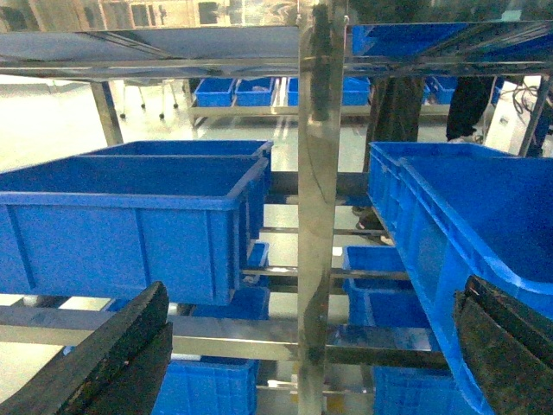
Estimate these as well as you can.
Along the approach axis only, how far from the fingertips to the rack at pixel (x=97, y=42)? Answer in meters. Roughly is fine. ~0.37 m
To center the gripper on the rack at pixel (x=97, y=42), go left or right? Left
